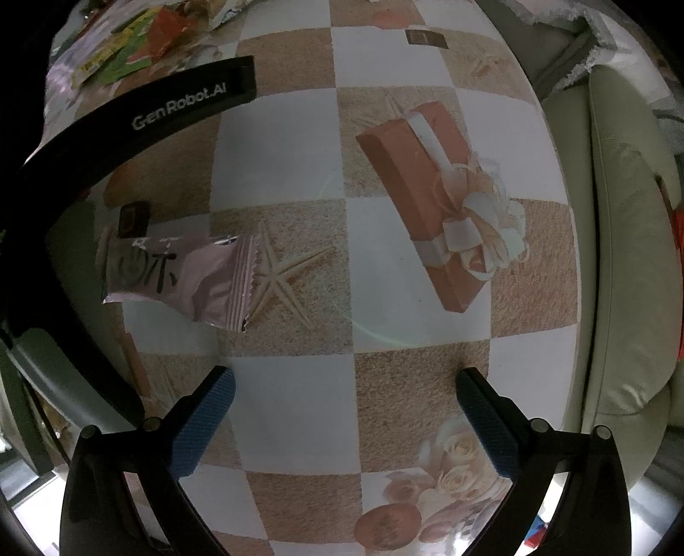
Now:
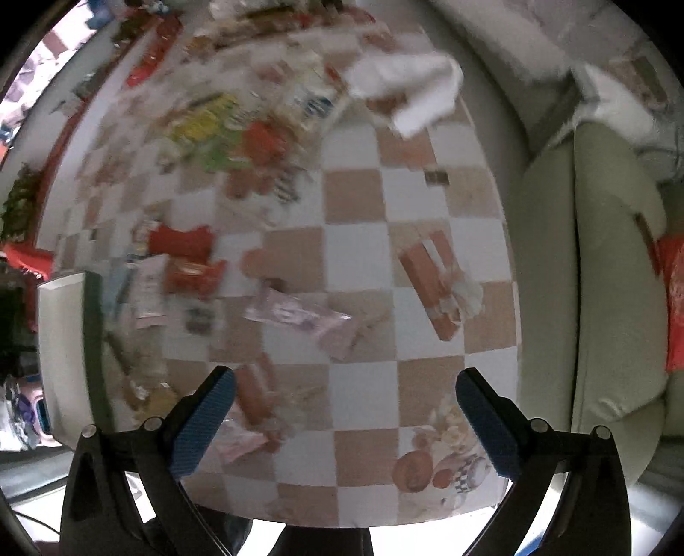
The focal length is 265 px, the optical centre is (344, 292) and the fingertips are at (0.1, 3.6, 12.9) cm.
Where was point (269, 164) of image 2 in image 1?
[171, 53]
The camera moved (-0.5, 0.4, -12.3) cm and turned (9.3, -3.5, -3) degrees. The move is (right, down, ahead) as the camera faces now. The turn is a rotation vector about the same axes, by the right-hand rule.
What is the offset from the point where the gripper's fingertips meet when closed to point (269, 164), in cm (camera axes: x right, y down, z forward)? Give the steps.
Same point in image 1: (171, 53)
Lens distortion: too large to triangulate
Depth ≈ 29.1 cm
Right of the camera ≈ -9.3 cm
Down from the camera ≈ -15.8 cm
Offset = (right, down, depth) - fingertips = (-9.3, -15.8, 29.1) - (0.1, 3.6, 12.9) = (-9.4, -19.4, 16.2) cm
If I closed now, would that point be between the fingertips? no
